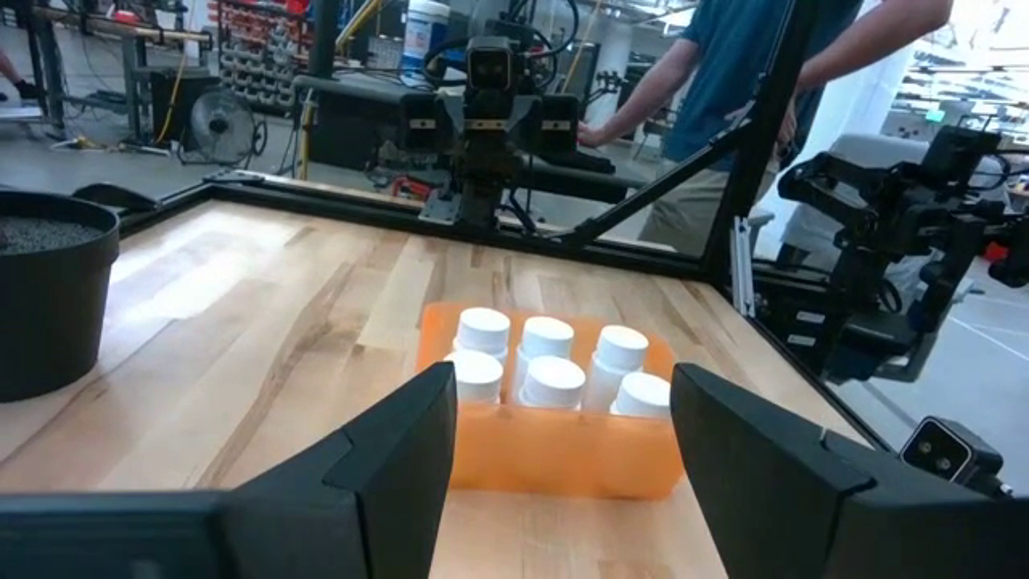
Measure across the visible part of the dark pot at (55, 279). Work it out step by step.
Real size ~ 12.6 cm
Edge pixels: (77, 192), (77, 378)
Size in the image = 378 - 192 = 186 px
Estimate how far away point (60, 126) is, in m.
3.331
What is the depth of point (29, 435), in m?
0.290
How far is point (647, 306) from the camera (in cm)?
67.8
